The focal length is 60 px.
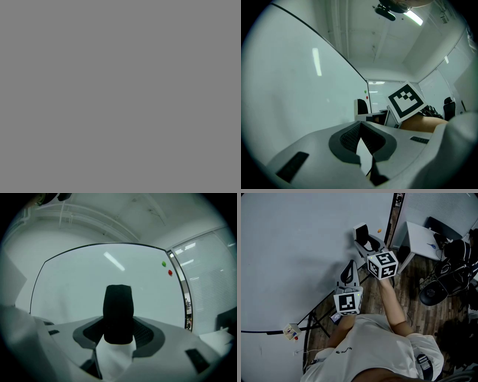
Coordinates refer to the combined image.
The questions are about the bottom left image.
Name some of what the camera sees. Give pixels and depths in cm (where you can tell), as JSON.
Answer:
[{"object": "eraser", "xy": [117, 313], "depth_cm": 8.7}, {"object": "green magnet", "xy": [164, 264], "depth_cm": 25.2}, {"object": "red magnet", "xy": [170, 272]}]

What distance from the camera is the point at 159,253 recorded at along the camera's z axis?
0.946 feet

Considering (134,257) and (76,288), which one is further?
(134,257)

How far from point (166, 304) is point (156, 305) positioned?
0.190 ft

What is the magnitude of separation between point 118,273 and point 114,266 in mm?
42

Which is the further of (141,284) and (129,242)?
(129,242)

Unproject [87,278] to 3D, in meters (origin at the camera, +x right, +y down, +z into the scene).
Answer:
(-0.135, -0.041, 0.217)

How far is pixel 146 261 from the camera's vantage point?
0.255 meters

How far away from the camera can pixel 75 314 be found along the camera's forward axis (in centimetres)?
16.8

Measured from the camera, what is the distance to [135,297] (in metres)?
0.196

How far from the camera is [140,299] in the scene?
193 millimetres

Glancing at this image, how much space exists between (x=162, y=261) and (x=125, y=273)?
25.3 cm

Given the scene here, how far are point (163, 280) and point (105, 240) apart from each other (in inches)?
75.77

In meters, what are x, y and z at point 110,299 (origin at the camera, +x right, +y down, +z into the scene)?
(-0.015, 0.022, 0.096)

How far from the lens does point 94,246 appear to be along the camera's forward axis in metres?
0.292

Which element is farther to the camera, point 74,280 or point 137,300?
point 74,280

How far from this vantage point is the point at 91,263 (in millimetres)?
242

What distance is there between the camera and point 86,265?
0.238 m
